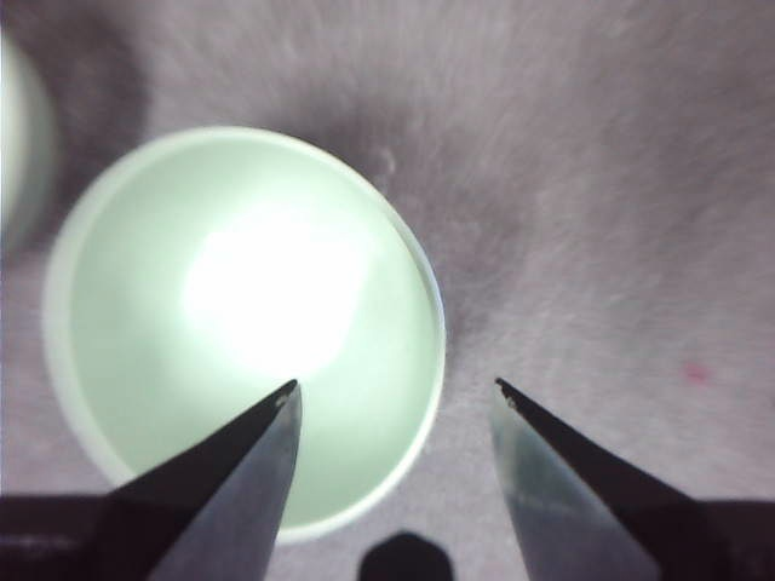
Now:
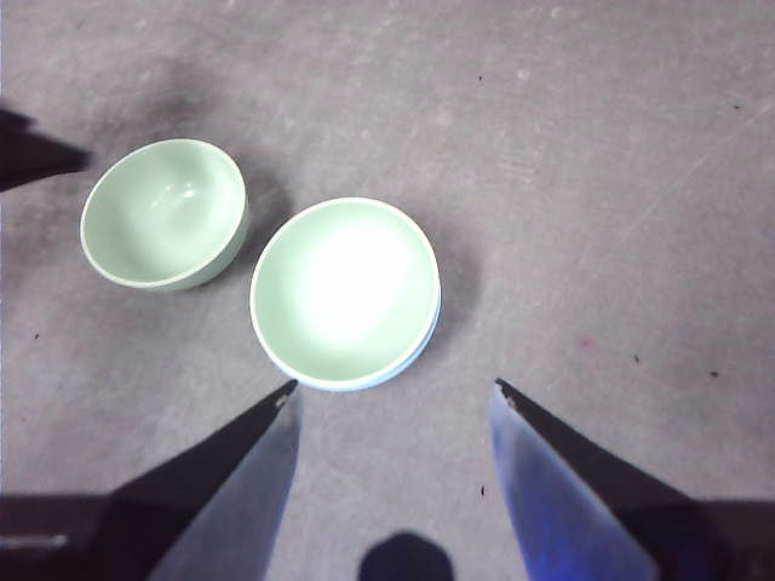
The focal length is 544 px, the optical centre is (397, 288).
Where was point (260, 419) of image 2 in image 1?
on the gripper
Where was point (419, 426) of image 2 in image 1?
[407, 514]
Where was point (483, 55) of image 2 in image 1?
out of view
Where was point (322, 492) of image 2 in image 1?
out of view
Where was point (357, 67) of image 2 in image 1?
out of view
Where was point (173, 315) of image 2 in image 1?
out of view
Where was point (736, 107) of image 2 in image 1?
out of view
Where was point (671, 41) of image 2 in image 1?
out of view
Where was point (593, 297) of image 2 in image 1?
[719, 287]
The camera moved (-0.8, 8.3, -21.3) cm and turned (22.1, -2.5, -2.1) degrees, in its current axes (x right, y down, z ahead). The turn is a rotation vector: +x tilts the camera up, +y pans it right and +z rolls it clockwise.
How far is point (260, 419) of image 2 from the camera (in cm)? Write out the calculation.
In image 1: it moves with the camera, so can't triangulate
Depth ≈ 10.6 cm
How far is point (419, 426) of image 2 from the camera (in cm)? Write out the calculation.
In image 1: (407, 514)
Lens distortion: small
Corrected for the turn = (407, 514) rotated by (-22.1, 2.5, 2.1) degrees = (422, 827)
Disparity in y = 827 - 426 = 401 px
Pixels from centre = 827 - 288 = 539 px
Depth = (focal length × move down - pixels from centre × move ahead) / disparity = (544 × 8.3 - 539 × (-21.3)) / 401 = (4515.2 - (-11480.7)) / 401 = 15995.9 / 401 = 39.9 cm
